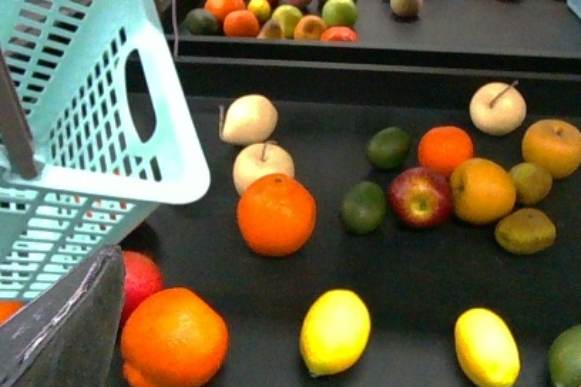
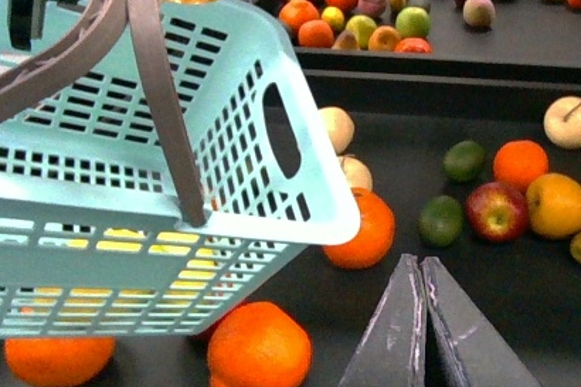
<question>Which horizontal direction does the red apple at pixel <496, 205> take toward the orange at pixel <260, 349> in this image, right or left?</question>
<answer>Left</answer>
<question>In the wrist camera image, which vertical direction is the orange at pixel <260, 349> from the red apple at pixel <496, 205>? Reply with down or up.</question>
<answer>Down</answer>
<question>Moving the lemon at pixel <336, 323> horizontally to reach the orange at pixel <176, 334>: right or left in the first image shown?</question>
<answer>Left</answer>
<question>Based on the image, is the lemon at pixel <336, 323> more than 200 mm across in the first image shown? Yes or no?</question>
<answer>No</answer>
